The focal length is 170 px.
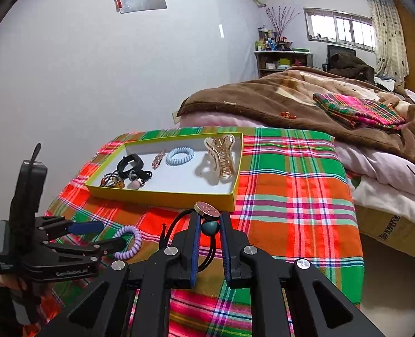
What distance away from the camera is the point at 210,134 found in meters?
0.32

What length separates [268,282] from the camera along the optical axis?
0.180 ft

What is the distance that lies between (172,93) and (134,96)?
32.0cm

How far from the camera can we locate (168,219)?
21.7 centimetres

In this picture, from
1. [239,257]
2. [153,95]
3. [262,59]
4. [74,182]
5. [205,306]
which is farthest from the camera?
[262,59]

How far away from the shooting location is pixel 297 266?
0.06 metres

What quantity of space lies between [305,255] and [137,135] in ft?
1.63

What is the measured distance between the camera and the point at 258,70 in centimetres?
201.8

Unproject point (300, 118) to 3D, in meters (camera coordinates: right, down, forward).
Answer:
(0.287, -0.158, 0.463)

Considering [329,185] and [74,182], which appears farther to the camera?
[74,182]

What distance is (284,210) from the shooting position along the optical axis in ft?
0.63

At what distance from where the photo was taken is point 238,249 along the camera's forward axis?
0.08m

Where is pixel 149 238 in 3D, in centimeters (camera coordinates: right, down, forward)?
(-7.4, 8.8, 19.6)

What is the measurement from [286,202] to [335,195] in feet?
0.25

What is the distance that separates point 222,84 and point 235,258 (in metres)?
1.76

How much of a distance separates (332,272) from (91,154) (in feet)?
3.73

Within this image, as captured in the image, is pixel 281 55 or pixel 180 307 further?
pixel 281 55

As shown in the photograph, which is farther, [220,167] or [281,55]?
[281,55]

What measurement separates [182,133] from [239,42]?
1836 mm

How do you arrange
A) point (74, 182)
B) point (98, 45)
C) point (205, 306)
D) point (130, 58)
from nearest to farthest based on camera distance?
1. point (205, 306)
2. point (74, 182)
3. point (98, 45)
4. point (130, 58)

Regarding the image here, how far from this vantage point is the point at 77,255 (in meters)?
0.12

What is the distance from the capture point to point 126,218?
0.759 feet

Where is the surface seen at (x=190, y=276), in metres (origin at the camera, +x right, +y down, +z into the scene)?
(-0.007, 0.048, 0.066)
